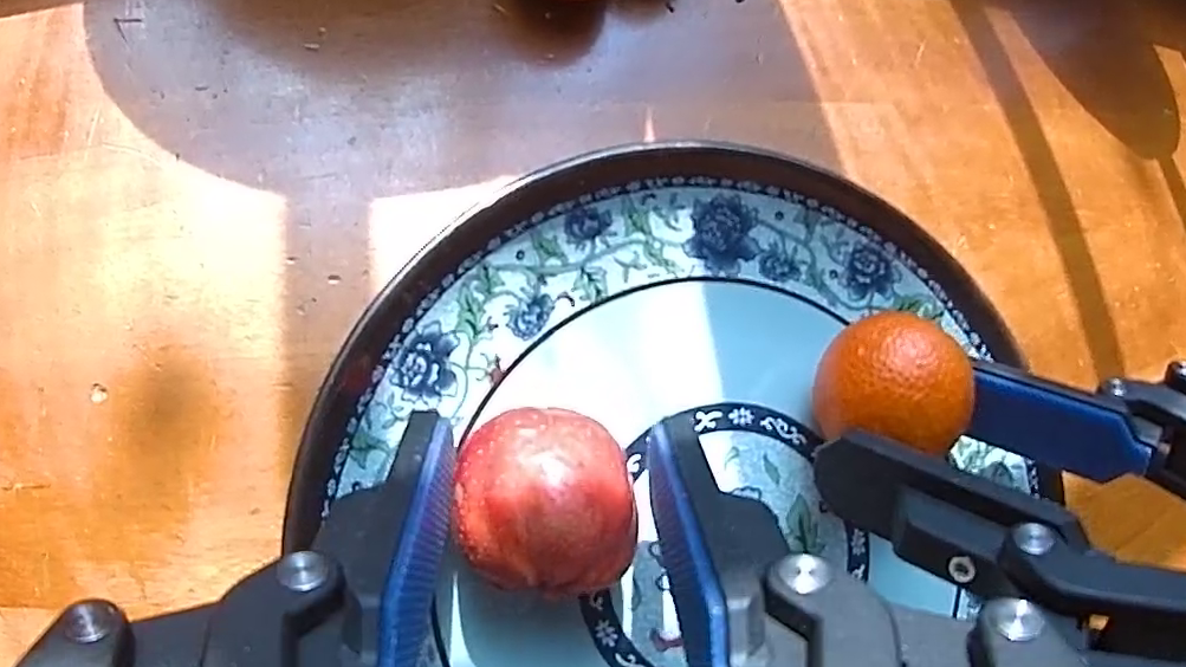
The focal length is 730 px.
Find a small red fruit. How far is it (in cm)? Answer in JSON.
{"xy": [539, 494], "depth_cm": 9.9}
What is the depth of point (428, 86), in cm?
17.6
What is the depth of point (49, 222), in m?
0.142
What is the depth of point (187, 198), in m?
0.152
